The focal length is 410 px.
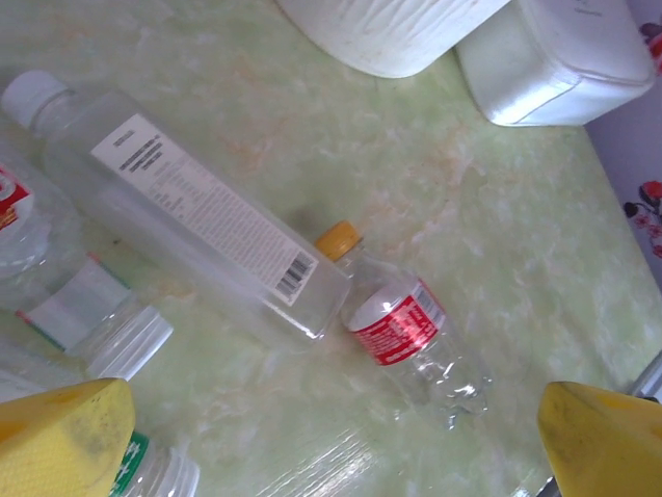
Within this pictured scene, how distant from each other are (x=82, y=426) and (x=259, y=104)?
283mm

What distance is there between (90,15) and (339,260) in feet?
0.77

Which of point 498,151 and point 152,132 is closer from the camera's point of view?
point 152,132

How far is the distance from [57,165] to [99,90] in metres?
0.08

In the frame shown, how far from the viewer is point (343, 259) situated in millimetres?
275

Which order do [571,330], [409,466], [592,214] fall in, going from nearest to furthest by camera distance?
1. [409,466]
2. [571,330]
3. [592,214]

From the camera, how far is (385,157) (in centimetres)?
36.8

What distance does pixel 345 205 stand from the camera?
0.33m

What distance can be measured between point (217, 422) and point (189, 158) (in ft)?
0.50

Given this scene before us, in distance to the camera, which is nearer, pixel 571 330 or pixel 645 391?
pixel 571 330

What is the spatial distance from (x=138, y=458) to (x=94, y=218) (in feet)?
0.43

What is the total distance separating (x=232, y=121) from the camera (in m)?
0.30

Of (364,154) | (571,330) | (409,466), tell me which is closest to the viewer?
(409,466)

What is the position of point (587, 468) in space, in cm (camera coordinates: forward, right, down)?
(8.0, 5.1, 4.4)

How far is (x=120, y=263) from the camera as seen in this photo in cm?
23.9

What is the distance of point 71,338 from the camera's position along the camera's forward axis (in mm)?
185

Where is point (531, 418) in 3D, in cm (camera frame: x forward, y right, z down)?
(37.0, 18.3, 15.5)

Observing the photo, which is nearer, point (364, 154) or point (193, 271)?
point (193, 271)

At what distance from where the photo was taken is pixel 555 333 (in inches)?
16.62

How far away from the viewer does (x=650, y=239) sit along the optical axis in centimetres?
61.3

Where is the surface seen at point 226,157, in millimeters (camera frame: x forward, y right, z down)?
(290, -75, -65)

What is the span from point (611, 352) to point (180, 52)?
0.53 metres

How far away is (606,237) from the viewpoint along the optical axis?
1.728 feet
